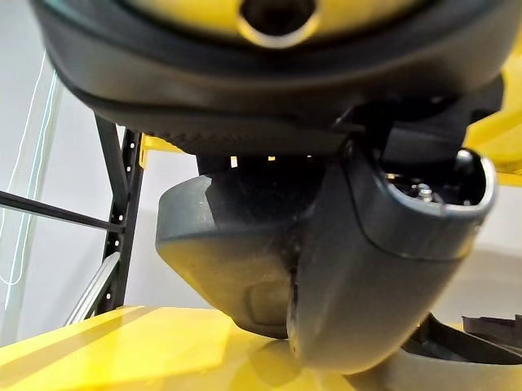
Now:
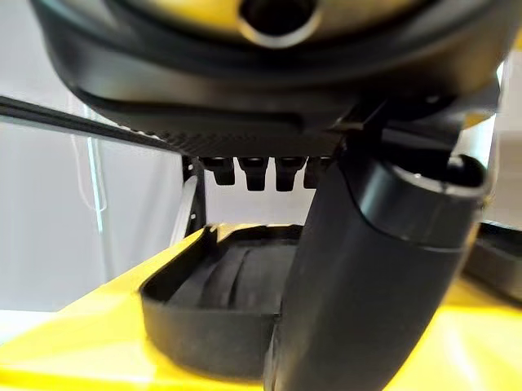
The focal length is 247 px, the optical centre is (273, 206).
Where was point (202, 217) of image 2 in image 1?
[118, 299]
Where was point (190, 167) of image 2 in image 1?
[116, 243]
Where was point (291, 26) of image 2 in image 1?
on the gripper
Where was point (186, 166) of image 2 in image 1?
[113, 241]
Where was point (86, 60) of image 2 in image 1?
on the gripper
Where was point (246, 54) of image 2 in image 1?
on the gripper
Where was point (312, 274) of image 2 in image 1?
on the gripper
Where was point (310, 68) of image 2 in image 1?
on the gripper
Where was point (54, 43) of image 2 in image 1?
on the gripper
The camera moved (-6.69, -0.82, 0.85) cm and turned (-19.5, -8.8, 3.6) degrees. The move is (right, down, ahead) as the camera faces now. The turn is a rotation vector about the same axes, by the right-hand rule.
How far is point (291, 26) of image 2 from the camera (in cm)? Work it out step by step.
Match in image 1: it moves with the camera, so can't triangulate
Depth ≈ 4.1 cm
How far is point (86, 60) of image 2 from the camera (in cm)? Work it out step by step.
Match in image 1: it moves with the camera, so can't triangulate
Depth ≈ 4.8 cm
